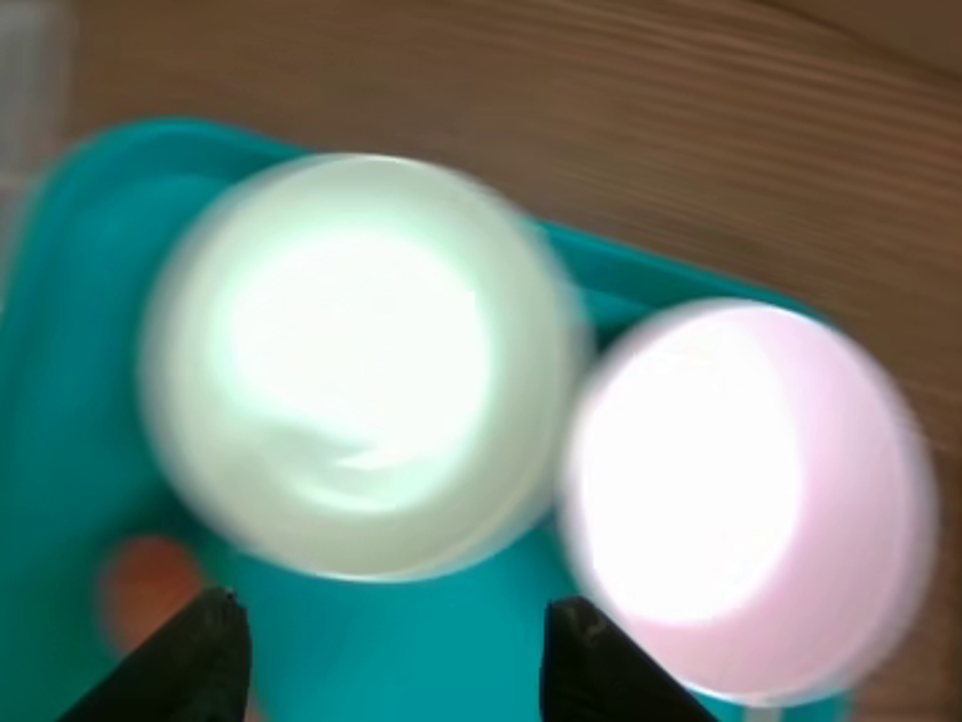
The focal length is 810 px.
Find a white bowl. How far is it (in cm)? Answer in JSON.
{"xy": [364, 342], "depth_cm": 23.7}
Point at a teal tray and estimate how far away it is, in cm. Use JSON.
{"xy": [391, 663], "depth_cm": 26.1}
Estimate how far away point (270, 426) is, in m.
0.228
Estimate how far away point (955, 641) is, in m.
0.310
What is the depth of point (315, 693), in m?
0.255
